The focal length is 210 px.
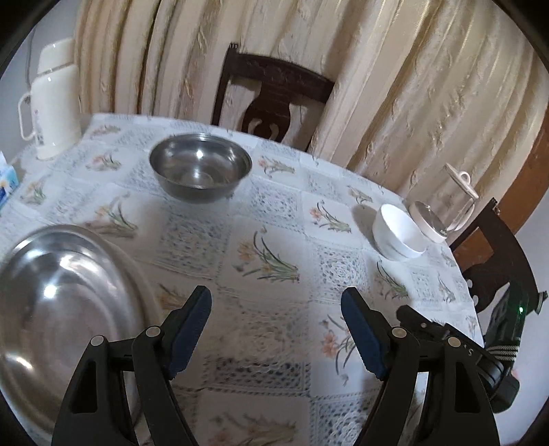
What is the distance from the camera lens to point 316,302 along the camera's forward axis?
0.231 m

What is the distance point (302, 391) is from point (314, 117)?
0.755 meters

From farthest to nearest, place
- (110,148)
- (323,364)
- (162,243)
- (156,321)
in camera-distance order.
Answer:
(110,148)
(162,243)
(323,364)
(156,321)

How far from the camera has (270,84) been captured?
56.3cm

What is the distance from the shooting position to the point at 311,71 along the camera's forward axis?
52.6cm

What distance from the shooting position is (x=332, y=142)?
60.1 centimetres

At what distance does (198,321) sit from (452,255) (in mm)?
669

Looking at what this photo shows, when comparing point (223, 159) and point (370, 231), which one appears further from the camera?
point (370, 231)

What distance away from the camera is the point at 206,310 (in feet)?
0.333

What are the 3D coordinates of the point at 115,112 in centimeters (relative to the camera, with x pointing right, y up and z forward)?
(-62.2, 46.8, 54.7)

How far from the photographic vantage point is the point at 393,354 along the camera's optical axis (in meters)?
0.060

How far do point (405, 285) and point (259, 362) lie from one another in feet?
0.900

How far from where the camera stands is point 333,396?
0.518ft

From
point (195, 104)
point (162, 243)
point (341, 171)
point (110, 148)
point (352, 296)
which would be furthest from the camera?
point (195, 104)

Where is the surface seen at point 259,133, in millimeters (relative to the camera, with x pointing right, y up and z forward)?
(-56, 345, 685)

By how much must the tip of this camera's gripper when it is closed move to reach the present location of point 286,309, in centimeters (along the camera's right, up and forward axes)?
(1.2, -4.7, 8.2)

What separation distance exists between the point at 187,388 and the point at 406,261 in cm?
39.8

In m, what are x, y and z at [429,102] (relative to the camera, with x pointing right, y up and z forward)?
(0.591, 0.495, 0.528)

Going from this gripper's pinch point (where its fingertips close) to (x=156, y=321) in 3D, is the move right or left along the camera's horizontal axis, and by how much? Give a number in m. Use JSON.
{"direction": "left", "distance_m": 0.086}

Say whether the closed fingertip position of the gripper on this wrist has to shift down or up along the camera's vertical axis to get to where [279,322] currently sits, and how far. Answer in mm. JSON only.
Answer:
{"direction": "down", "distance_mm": 56}

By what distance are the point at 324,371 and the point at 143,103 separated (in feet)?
2.908

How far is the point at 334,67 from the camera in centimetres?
52.1

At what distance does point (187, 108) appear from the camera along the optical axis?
0.631 m

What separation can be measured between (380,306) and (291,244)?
15.4 cm

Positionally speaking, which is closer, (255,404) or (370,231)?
(255,404)

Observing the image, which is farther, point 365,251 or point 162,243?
point 365,251

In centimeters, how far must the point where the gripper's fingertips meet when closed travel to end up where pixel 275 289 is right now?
9.9
